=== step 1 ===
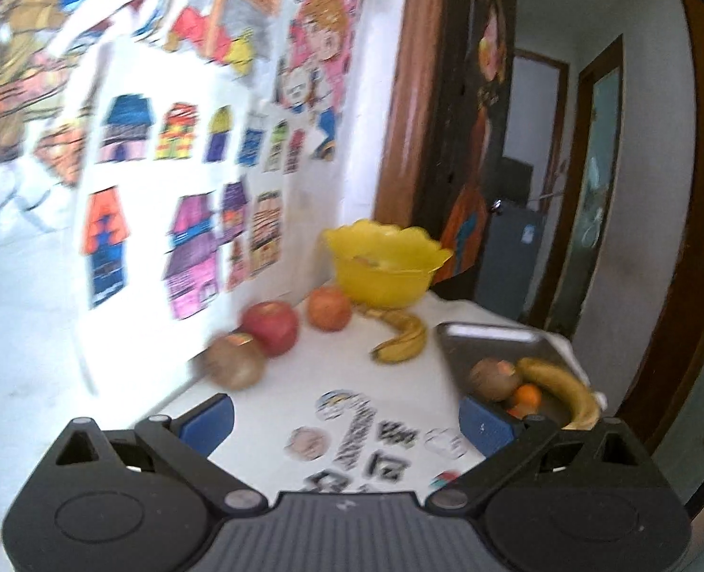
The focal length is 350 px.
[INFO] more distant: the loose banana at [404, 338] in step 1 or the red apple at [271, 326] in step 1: the loose banana
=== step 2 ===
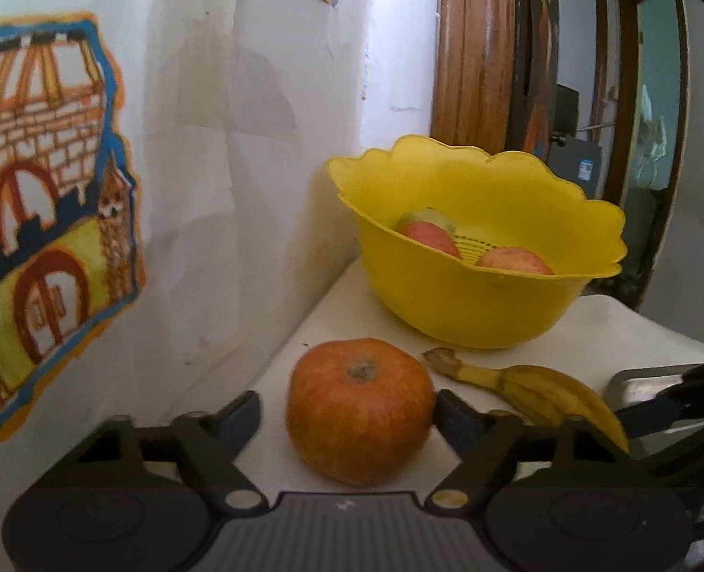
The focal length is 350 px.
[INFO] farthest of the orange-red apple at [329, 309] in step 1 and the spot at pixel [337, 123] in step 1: the spot at pixel [337, 123] in step 1
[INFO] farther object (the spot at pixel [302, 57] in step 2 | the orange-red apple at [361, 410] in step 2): the spot at pixel [302, 57] in step 2
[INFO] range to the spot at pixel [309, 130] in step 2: 9 inches
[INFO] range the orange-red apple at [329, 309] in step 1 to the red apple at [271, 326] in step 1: 4 inches
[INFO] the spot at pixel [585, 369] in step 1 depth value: 53 inches
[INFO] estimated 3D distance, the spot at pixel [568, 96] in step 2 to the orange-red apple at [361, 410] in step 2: 87 inches
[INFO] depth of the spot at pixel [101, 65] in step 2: 3 inches
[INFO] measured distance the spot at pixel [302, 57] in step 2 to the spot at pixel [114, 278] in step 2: 7 inches
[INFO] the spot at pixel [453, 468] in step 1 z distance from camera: 11 inches
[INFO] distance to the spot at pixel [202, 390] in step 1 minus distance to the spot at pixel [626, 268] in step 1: -33 inches
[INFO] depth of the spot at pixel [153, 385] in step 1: 11 inches
